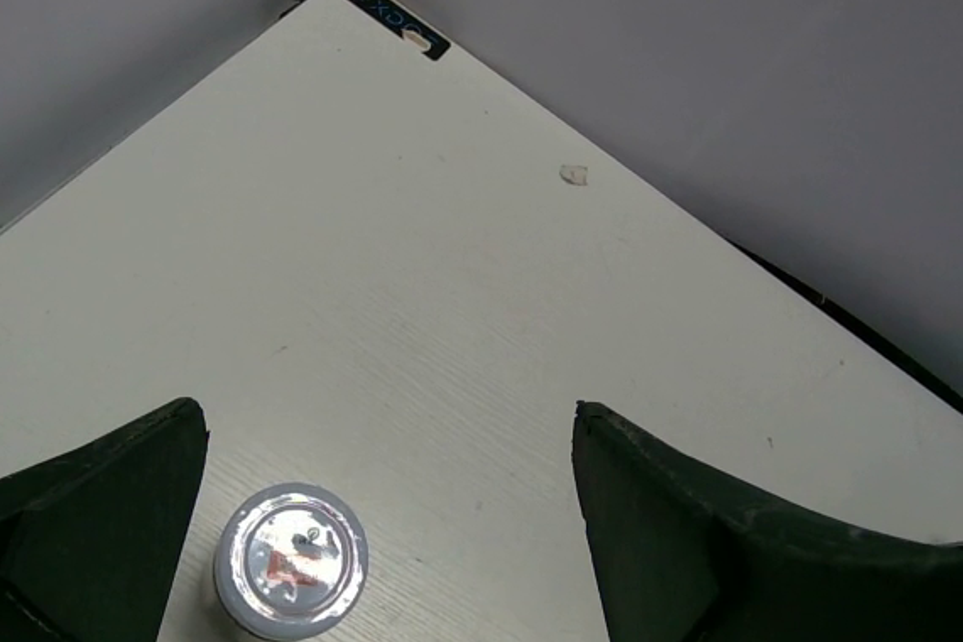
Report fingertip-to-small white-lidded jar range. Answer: Approx. 5.5 inches.
